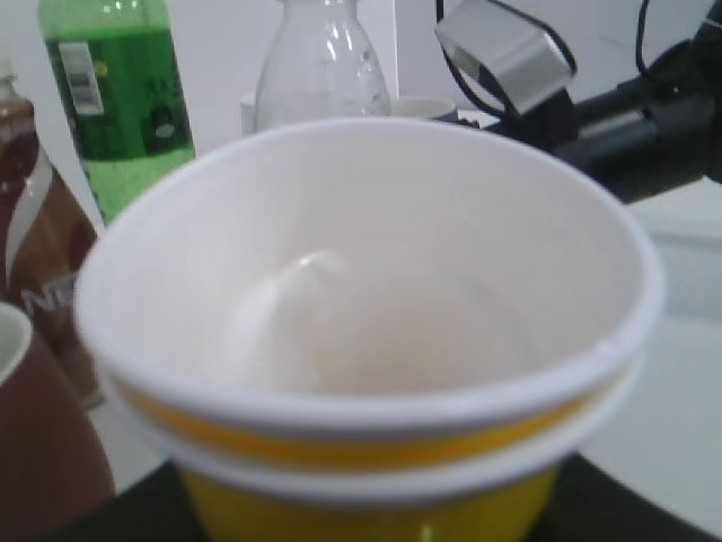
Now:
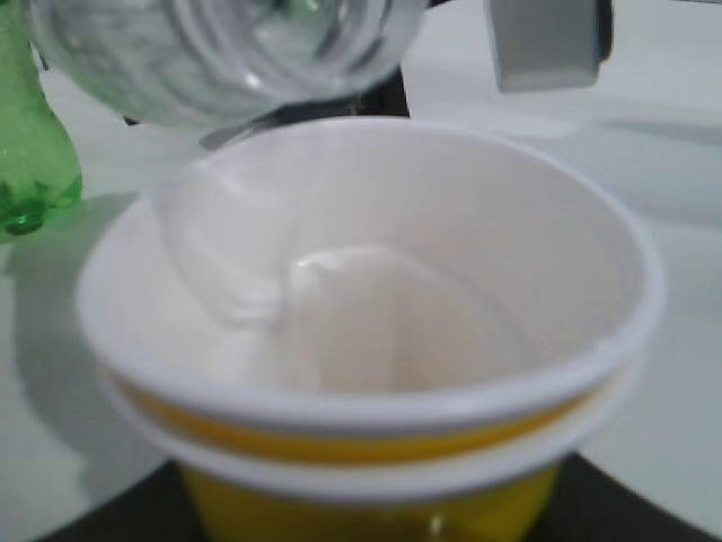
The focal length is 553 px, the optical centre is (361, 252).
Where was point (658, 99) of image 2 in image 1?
[699, 218]
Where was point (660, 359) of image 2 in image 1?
[680, 424]
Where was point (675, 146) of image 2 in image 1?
[711, 257]
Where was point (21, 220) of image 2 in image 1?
hidden
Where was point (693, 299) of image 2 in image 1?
[714, 380]
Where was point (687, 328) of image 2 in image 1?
[706, 401]
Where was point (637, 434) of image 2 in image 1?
[655, 477]
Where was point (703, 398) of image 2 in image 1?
[714, 454]
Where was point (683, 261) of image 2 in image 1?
[708, 350]
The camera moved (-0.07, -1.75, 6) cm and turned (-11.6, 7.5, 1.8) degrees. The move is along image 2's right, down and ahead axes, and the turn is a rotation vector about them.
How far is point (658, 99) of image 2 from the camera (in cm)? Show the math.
Match in image 1: (699, 218)
Lens distortion: small
Without the rotation = (699, 218) rotated by (11.6, -7.5, -1.8) degrees = (613, 99)
Disparity in x = 613 - 658 = -45 px
Pixels from centre = 613 - 361 = 252 px
Depth = (focal length * move right - pixels from centre * move ahead) / disparity = (553 * (-0.07) - 252 * 6) / (-45) = (-38.71 - 1512) / (-45) = -1550.71 / (-45) = 34.5 cm
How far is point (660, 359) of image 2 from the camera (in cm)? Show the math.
Match in image 1: (680, 424)
Lens distortion: small
Without the rotation = (680, 424) rotated by (11.6, -7.5, -1.8) degrees = (583, 292)
Disparity in x = 583 - 660 = -77 px
Pixels from centre = 583 - 361 = 222 px
Depth = (focal length * move right - pixels from centre * move ahead) / disparity = (553 * (-0.07) - 222 * 6) / (-77) = (-38.71 - 1332) / (-77) = -1370.71 / (-77) = 17.8 cm
